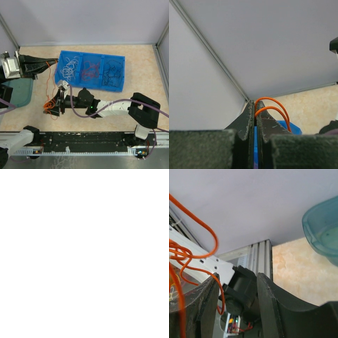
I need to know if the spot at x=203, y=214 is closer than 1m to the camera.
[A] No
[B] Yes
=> [B] Yes
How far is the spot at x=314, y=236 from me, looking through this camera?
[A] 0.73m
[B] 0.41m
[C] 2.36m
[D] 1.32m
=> [B] 0.41m
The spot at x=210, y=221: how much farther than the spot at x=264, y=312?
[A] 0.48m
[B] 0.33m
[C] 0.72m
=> [A] 0.48m
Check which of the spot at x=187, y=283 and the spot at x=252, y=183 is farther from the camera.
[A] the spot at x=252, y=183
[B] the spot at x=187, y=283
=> [B] the spot at x=187, y=283
